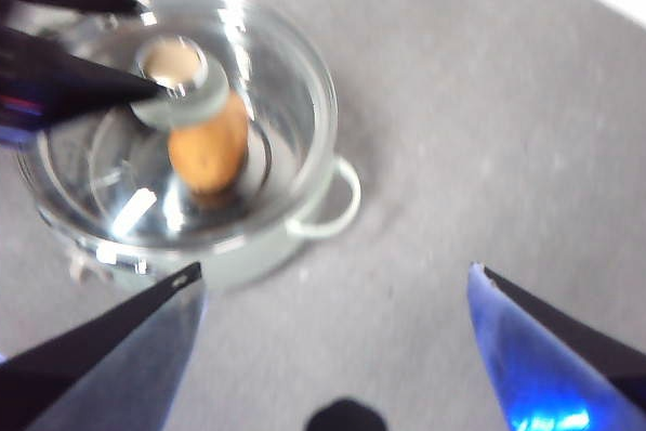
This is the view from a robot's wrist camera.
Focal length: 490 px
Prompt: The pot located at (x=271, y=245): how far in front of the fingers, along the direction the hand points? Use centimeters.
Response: 22.3

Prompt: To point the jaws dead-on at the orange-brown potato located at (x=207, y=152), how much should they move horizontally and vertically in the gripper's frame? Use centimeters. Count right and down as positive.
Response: -10.8, 5.2

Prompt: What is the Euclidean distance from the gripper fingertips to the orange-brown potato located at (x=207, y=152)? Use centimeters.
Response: 29.6

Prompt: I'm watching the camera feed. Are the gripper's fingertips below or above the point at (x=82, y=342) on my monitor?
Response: above

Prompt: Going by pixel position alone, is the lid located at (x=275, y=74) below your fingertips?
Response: no

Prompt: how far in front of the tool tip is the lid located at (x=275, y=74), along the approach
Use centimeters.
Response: 32.1

